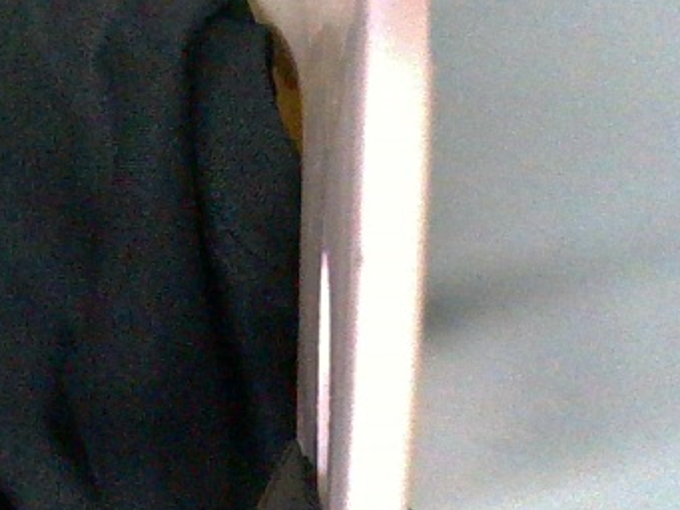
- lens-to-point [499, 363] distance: 32.2cm
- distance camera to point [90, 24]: 18.1cm
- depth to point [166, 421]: 15.0cm
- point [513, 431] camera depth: 32.2cm
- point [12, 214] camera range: 17.8cm
